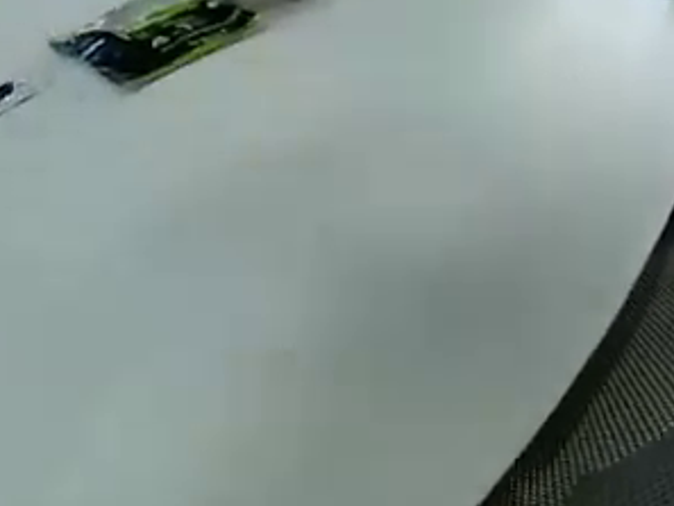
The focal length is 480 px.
| the spot at pixel x=541, y=316 depth (from camera) (m) | 0.18 |
| deeper of the spot at pixel x=182, y=14 and the spot at pixel x=123, y=175 | spot at pixel x=182, y=14 |
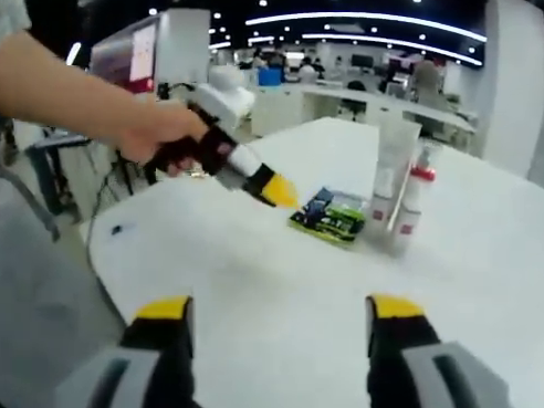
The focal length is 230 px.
| the spot at pixel x=311, y=19 depth (from camera) (m) | 4.21 |
| deeper of the spot at pixel x=288, y=122 and the spot at pixel x=342, y=103 | spot at pixel x=342, y=103 |
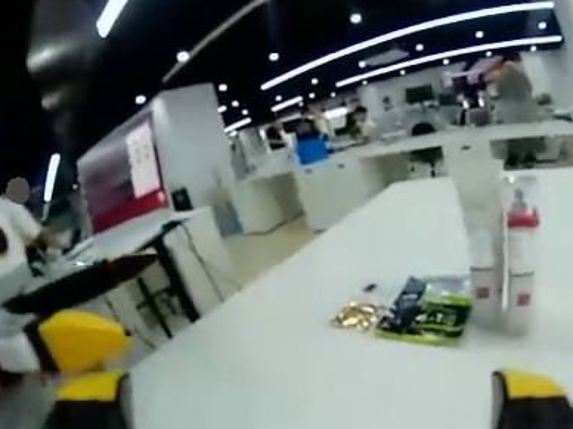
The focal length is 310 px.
| the spot at pixel x=307, y=2 depth (from camera) (m) | 3.34 |
| deeper of the spot at pixel x=157, y=382 and the spot at pixel x=437, y=133 | spot at pixel x=437, y=133 |
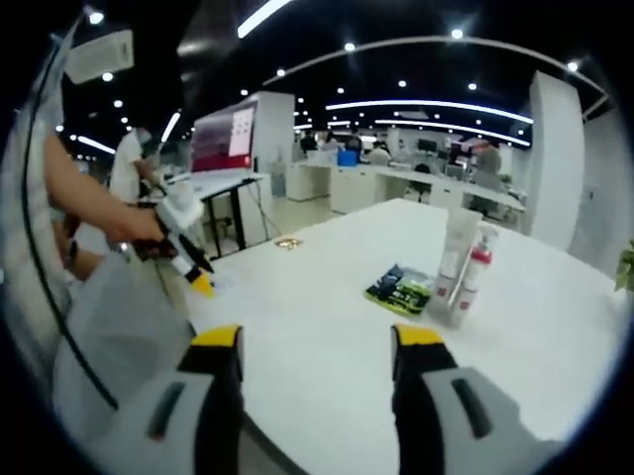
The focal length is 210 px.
| the spot at pixel x=189, y=209 depth (from camera) (m) | 0.29 |
| deeper of the spot at pixel x=335, y=305 and the spot at pixel x=212, y=345 | spot at pixel x=335, y=305 |
